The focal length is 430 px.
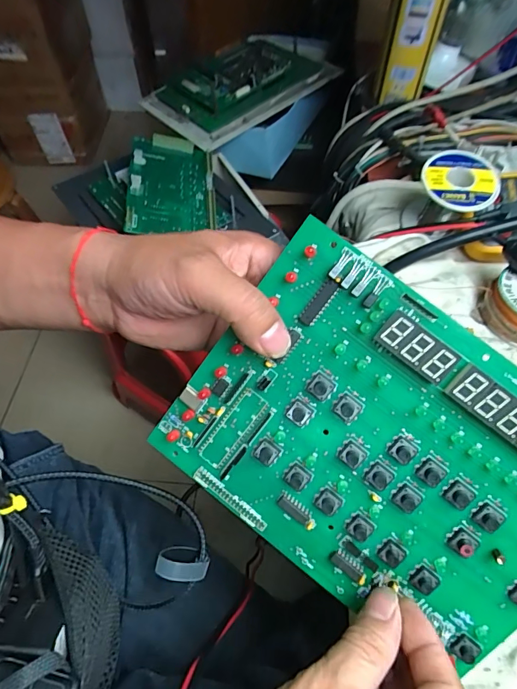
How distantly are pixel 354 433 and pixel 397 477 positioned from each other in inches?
1.25

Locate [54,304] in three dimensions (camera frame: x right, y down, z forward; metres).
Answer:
(-0.124, -0.024, 0.264)

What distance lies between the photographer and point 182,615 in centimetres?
36.5

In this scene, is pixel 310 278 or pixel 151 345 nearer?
pixel 310 278

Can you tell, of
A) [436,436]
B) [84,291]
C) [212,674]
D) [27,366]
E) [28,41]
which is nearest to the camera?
[436,436]

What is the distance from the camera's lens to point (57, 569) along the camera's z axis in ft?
0.909

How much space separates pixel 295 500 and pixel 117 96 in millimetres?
1714

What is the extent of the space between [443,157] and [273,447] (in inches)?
12.03

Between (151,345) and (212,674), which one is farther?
(212,674)

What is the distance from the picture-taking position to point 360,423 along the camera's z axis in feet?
0.765

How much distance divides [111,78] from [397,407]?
169.3cm

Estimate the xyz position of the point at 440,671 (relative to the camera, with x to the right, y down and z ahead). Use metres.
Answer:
(0.080, 0.144, 0.191)

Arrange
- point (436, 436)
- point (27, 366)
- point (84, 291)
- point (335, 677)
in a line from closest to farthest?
1. point (335, 677)
2. point (436, 436)
3. point (84, 291)
4. point (27, 366)

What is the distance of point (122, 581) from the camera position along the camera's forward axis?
349 mm

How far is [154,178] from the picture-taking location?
615 mm

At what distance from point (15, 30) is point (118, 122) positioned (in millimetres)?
438

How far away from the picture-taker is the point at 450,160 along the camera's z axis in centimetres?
38.2

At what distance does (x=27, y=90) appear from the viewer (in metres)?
1.272

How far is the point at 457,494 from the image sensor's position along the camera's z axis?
0.724 ft

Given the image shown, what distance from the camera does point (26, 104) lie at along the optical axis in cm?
131.5

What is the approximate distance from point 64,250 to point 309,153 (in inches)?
26.91

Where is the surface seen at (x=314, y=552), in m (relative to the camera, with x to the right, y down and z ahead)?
(0.032, 0.119, 0.246)
